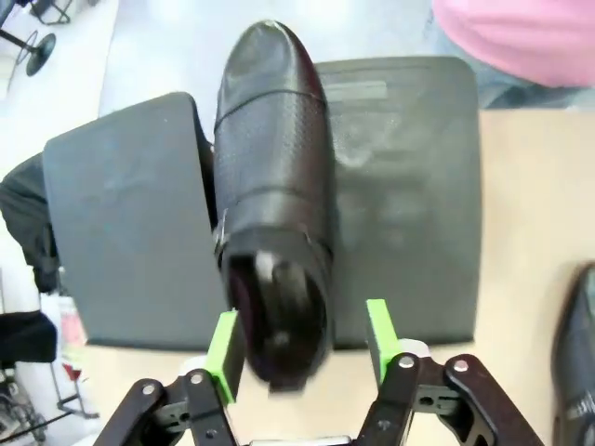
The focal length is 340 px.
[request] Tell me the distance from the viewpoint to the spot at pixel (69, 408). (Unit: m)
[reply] 1.330 m.
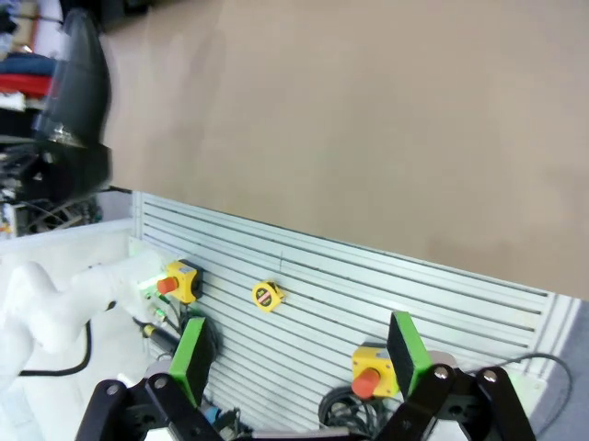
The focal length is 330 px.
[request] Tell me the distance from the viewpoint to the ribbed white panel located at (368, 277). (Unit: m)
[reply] 0.551 m.
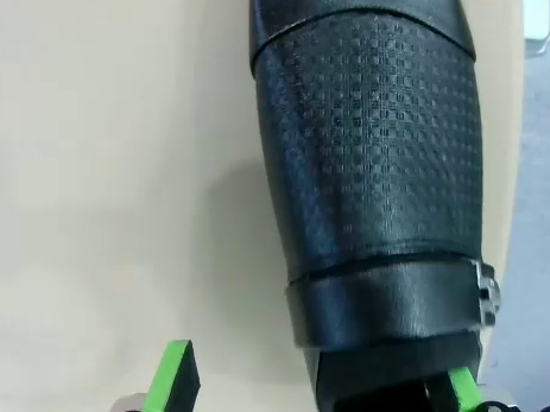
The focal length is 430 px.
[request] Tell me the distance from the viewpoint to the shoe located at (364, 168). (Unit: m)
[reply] 0.123 m.
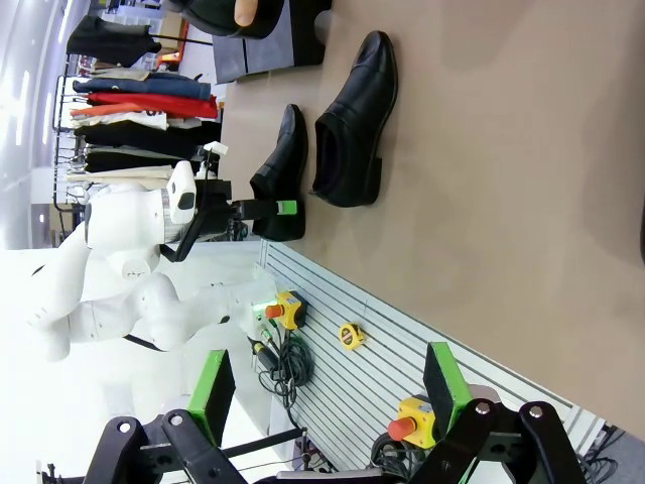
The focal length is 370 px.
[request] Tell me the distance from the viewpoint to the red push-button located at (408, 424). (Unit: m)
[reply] 0.585 m.
